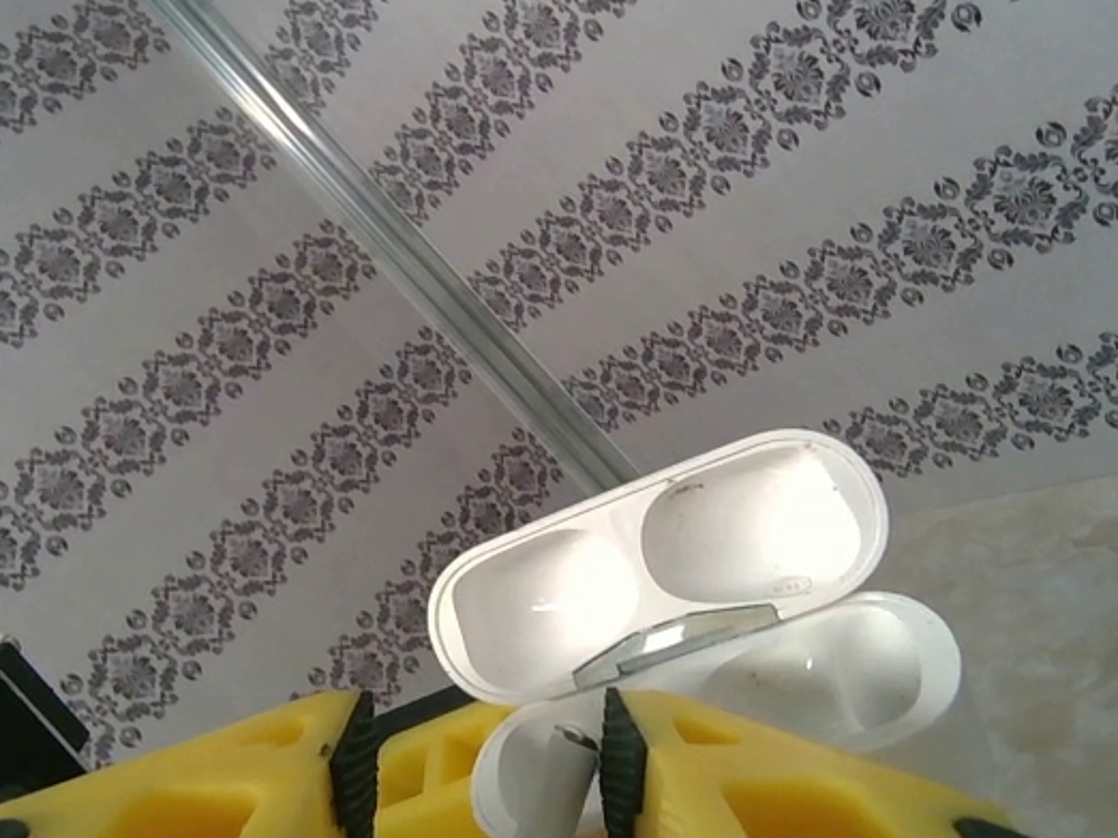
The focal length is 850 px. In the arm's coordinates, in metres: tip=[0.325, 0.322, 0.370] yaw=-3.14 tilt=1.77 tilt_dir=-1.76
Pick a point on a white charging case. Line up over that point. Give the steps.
White charging case: pixel (699, 581)
Spot straight below the gripper: (549, 787)
Offset right in the image ≈ 0.027 m
Offset up in the image ≈ 0.014 m
Image right, in the arm's axes = (cos(yaw), sin(yaw)) = (cos(-3.14), sin(-3.14)) = (-1.000, -0.002)
Image up, in the arm's axes = (-sin(yaw), cos(yaw)) = (0.002, -1.000)
Move = offset right · image right + offset up · image up = 0.027 · (-1.000, -0.002) + 0.014 · (0.002, -1.000) = (-0.027, -0.014) m
Target = tip + move = (0.325, 0.322) + (-0.027, -0.014) = (0.298, 0.308) m
Length of the move = √((-0.027)² + (-0.014)²) = 0.030 m
Already lined up (within 0.02 m)? 0.030 ≥ 0.02, so no
